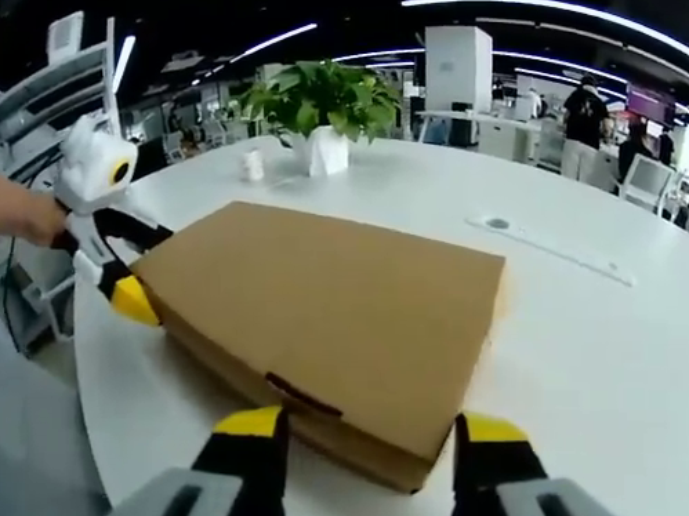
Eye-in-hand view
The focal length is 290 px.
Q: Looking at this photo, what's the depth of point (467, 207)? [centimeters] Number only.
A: 49.0
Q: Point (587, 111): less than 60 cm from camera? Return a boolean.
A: false
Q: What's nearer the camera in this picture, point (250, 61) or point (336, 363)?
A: point (336, 363)
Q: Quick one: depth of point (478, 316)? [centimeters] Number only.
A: 12.5
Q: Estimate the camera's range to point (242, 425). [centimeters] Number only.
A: 8.6
